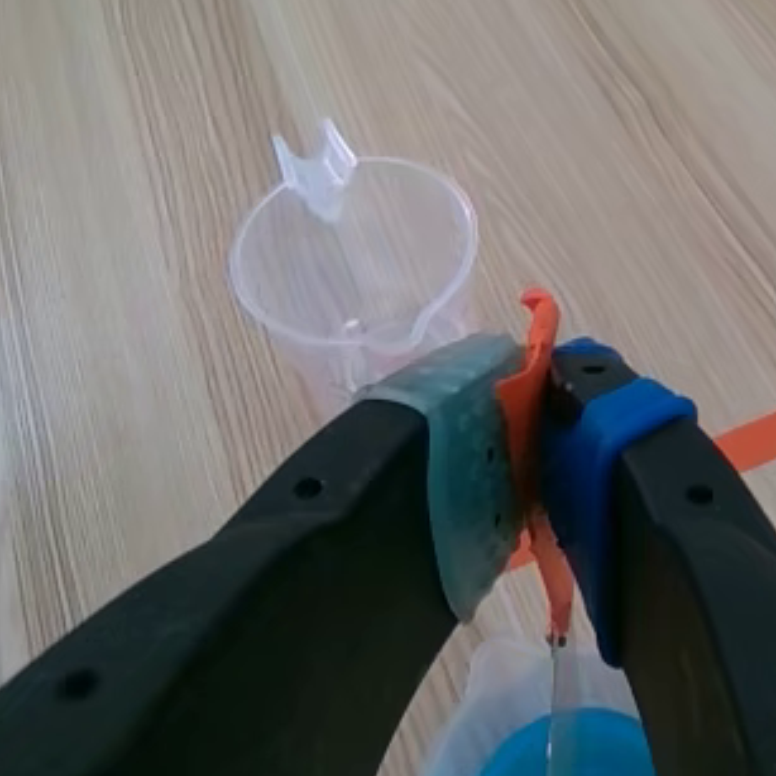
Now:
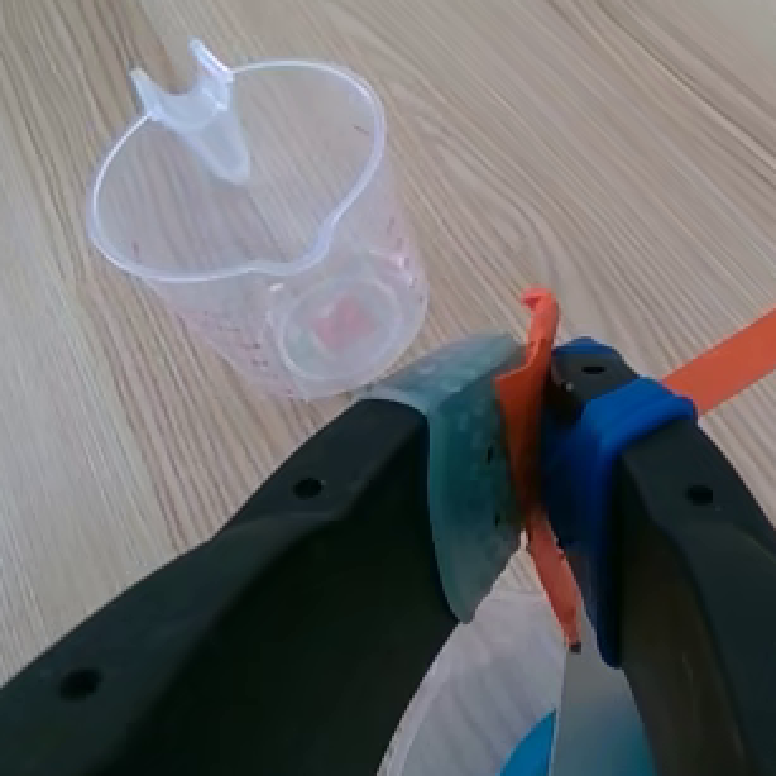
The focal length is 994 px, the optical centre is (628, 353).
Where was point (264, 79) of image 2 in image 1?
[379, 171]
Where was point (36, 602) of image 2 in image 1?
[126, 552]
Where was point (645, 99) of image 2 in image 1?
[678, 214]
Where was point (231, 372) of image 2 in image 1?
[303, 388]
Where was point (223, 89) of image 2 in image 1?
[346, 170]
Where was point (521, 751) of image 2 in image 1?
[502, 744]
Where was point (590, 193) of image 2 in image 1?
[619, 290]
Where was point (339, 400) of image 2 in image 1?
hidden
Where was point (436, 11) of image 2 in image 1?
[514, 92]
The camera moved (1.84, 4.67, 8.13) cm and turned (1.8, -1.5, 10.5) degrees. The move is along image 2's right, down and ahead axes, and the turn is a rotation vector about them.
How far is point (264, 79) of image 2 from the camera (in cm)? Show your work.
Match in image 1: (379, 171)
Lens distortion: small
Without the rotation = (379, 171) rotated by (-1.8, 1.5, -10.5) degrees = (382, 249)
Parallax in y = 249 - 79 = 170 px
Pixels from centre = 249 - 353 = -104 px
Depth = (focal length * move down - pixels from centre * move ahead) / parallax = (994 * 4.67 - (-104) * 8.13) / 170 = (4641.98 - (-845.52)) / 170 = 5487.5 / 170 = 32.3 cm
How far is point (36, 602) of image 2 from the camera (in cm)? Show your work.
Match in image 1: (126, 552)
Lens distortion: too large to triangulate
Depth by eye ~ 32.0 cm
